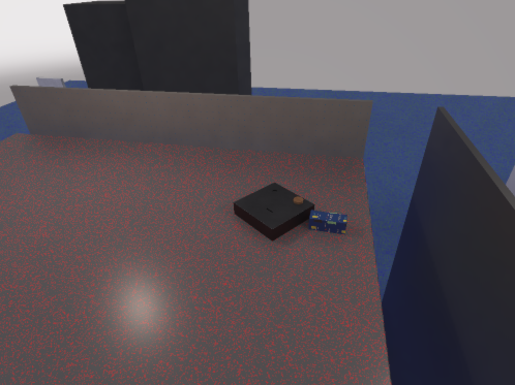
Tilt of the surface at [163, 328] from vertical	90°
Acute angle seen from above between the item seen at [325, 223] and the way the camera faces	74°
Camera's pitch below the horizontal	33°
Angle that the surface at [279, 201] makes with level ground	0°
